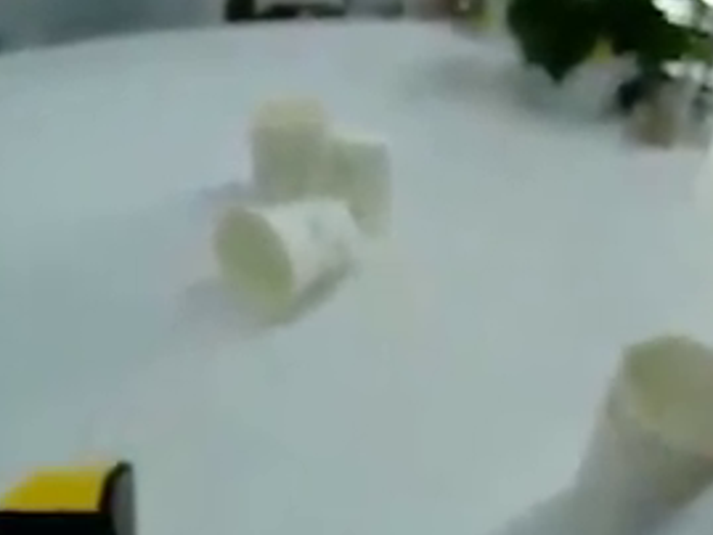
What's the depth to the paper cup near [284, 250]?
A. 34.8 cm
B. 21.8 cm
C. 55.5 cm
A.
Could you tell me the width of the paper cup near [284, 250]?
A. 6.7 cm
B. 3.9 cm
A.
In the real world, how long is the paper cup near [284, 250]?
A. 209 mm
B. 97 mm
B.
